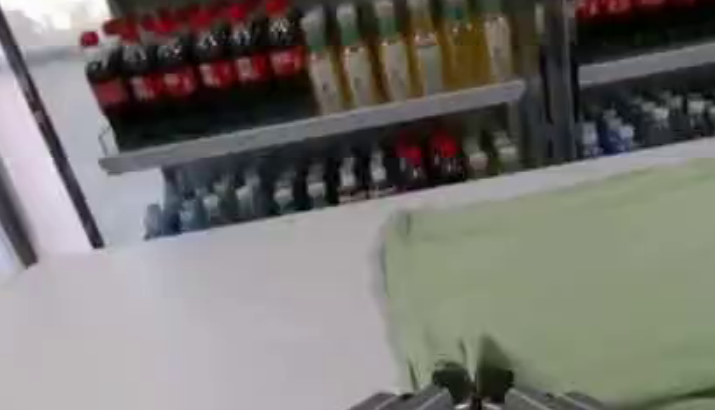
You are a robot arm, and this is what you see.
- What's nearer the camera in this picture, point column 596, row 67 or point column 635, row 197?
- point column 635, row 197
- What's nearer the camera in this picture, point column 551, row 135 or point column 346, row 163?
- point column 551, row 135
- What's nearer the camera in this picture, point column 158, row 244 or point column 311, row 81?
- point column 158, row 244
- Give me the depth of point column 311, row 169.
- 141.1 centimetres
